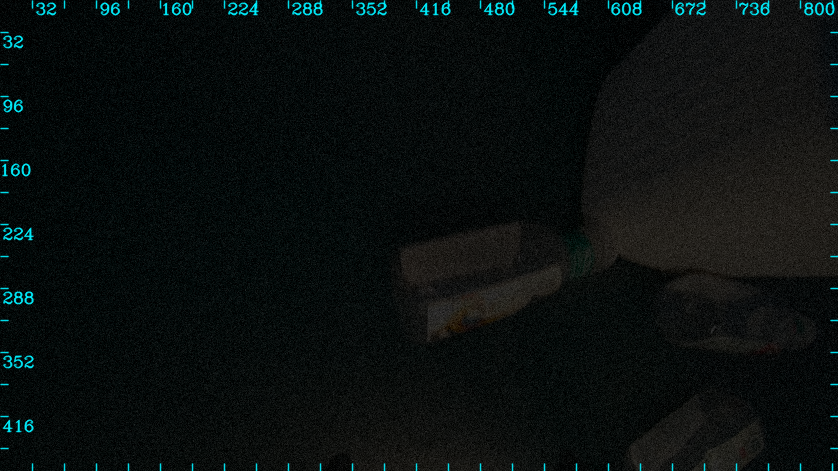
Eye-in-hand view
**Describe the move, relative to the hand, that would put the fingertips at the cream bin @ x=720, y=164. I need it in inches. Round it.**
7 inches right, then 2 inches up, then 6 inches forward.

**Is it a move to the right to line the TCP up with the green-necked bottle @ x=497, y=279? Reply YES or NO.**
YES.

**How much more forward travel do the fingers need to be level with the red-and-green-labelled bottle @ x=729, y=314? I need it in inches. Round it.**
8 inches.

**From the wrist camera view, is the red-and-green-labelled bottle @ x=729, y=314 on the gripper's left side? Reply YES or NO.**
NO.

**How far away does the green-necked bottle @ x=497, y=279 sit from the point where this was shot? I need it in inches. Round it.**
10 inches.

